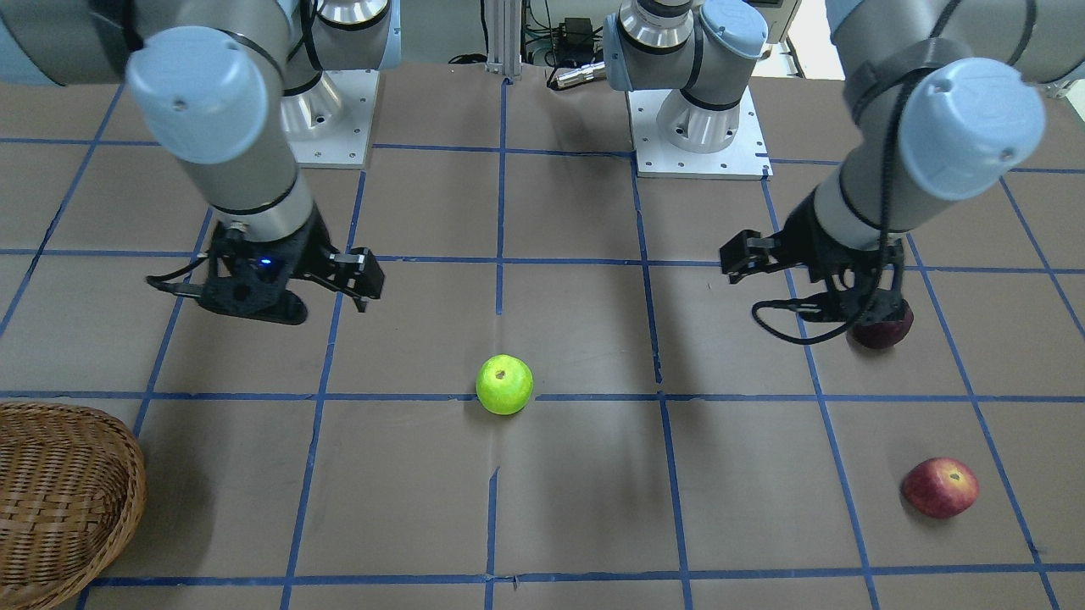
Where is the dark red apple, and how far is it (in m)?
(867, 335), 0.888 m
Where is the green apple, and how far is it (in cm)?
(504, 384), 79.1 cm
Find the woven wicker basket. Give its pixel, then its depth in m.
(73, 479), 0.750 m
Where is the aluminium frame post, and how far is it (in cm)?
(503, 16), 108.8 cm
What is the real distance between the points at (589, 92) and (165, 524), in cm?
99.6
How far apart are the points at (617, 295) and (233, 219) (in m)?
0.606
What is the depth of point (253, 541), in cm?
74.4
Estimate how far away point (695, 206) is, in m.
1.051
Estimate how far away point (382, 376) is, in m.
0.860
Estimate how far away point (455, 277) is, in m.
0.953
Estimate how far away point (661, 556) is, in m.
0.758
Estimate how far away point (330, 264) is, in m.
0.563
